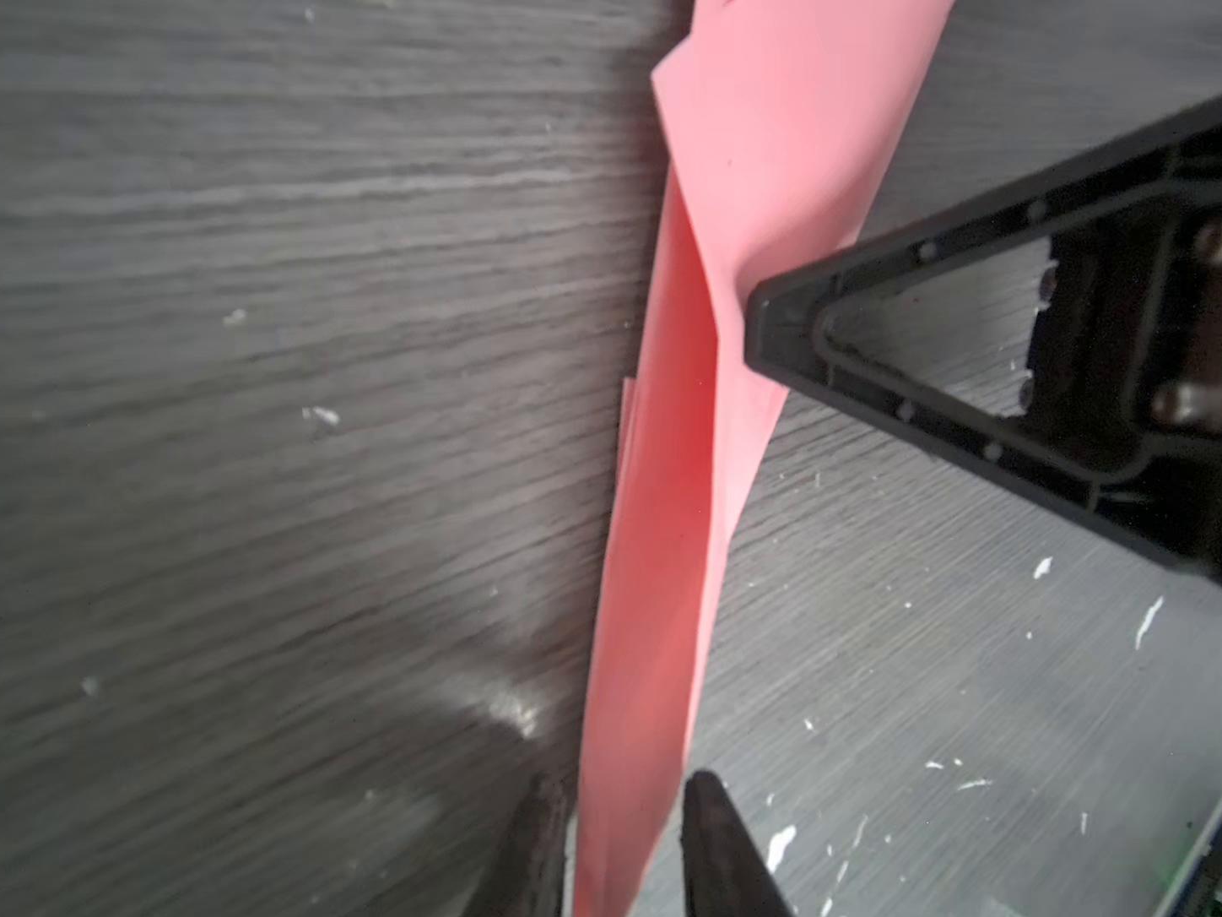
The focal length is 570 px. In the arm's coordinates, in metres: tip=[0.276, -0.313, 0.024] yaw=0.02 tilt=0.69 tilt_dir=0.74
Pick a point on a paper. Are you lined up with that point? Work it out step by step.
Paper: at (787, 86)
Where the gripper would land if it went straight down: (590, 793)
Error right in the picture ≈ 0.037 m
Error up in the picture ≈ 0.121 m
Picture right, in the arm's axes = (cos(yaw), sin(yaw)) = (cos(0.02), sin(0.02)) = (1.000, 0.020)
Picture up, in the arm's axes = (-sin(yaw), cos(yaw)) = (-0.020, 1.000)
Move = error right * picture right + error up * picture up = 0.037 * (1.000, 0.020) + 0.121 * (-0.020, 1.000) = (0.035, 0.122) m
New position = tip + move = (0.276, -0.313) + (0.035, 0.122) = (0.311, -0.191) m
Distance to move = sqrt(0.035^2 + 0.122^2) = 0.127 m
Lined up (within 0.02 m)? 0.127 >= 0.02, so no
